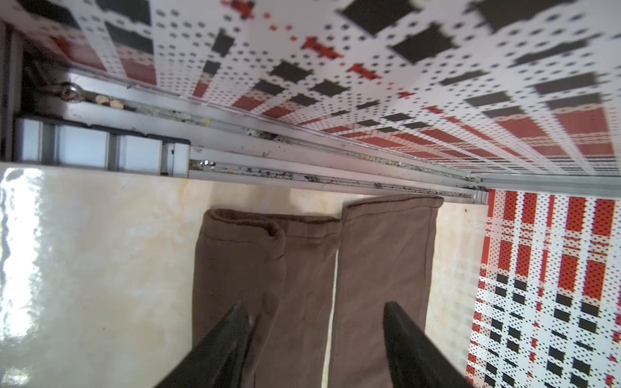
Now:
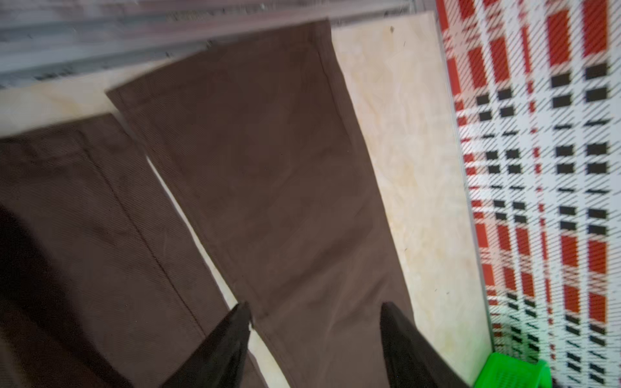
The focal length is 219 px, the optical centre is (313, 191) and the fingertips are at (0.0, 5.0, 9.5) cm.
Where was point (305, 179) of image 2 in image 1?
[395, 294]
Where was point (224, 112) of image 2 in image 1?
[379, 235]
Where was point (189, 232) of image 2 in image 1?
[331, 306]
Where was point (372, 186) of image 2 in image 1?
[423, 315]
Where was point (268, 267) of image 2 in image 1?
[353, 352]
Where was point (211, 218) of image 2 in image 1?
[345, 301]
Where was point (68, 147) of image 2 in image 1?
[318, 233]
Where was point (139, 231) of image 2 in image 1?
[316, 294]
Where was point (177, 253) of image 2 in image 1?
[321, 318]
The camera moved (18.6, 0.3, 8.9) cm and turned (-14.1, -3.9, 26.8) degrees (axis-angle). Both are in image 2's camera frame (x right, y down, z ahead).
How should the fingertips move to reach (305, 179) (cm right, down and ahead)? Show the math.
Match in image 1: (395, 294)
Lens distortion: small
With the camera's turn undone = (395, 294) rotated by (14.1, 3.9, -26.8) degrees = (432, 189)
Parallax in x = 432 − 305 = 127 px
Pixels from centre = 432 − 313 = 119 px
Depth = (focal length × move right − pixels from centre × move ahead) / parallax = (219 × 18.6 − 119 × 8.9) / 127 = (4073.4 − 1059.1) / 127 = 3014.3 / 127 = 23.7 cm
Right of the camera = (x − centre x) × depth / focal length = (305 − 313) × 23.7 / 219 = -0.9 cm
Down from the camera = (y − centre y) × depth / focal length = (179 − 191) × 23.7 / 219 = -1.3 cm
Offset = (right, down, depth) − fingertips = (-0.9, -1.3, 23.7) − (0.0, 5.0, 9.5) = (-0.9, -6.3, 14.2) cm
Between the fingers? no
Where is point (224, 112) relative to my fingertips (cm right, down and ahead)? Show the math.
Match in image 1: (379, 235)
Lens distortion: small
With the camera's turn undone = (379, 235) rotated by (14.1, 3.9, -26.8) degrees = (396, 144)
Parallax in x = 396 − 224 = 172 px
Pixels from centre = 396 − 313 = 83 px
Depth = (focal length × move right − pixels from centre × move ahead) / parallax = (219 × 18.6 − 83 × 8.9) / 172 = (4073.4 − 738.7) / 172 = 3334.7 / 172 = 19.4 cm
Right of the camera ≈ -7.9 cm
Down from the camera ≈ -6.7 cm
Offset = (right, down, depth) − fingertips = (-7.9, -6.7, 19.4) − (0.0, 5.0, 9.5) = (-7.9, -11.7, 9.9) cm
Between the fingers? no
